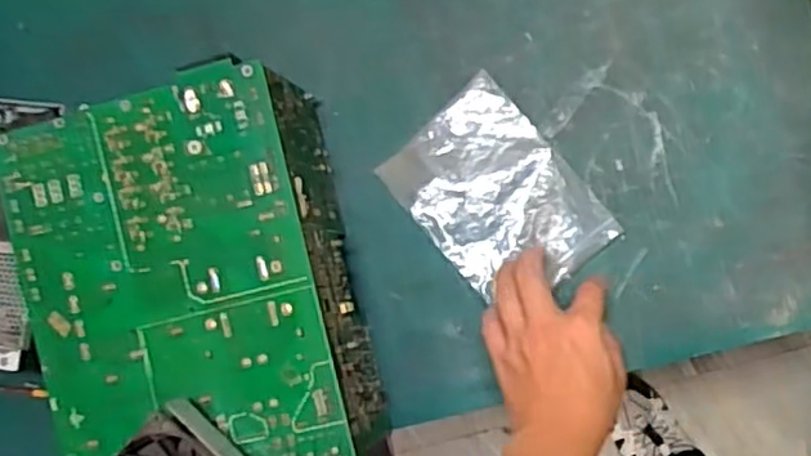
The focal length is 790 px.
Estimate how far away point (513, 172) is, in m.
0.626
